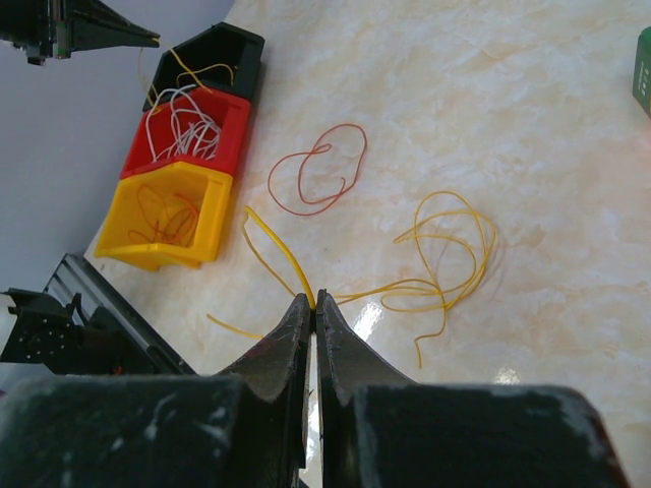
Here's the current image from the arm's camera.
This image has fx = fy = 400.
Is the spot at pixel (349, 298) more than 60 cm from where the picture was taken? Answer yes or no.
No
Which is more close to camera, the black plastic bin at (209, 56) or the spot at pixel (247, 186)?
The spot at pixel (247, 186)
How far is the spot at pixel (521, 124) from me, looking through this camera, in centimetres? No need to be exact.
36 cm
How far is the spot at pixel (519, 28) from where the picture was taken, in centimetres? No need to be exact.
40 cm
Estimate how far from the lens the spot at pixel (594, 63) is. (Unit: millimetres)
349 mm
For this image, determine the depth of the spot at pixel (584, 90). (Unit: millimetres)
345 mm
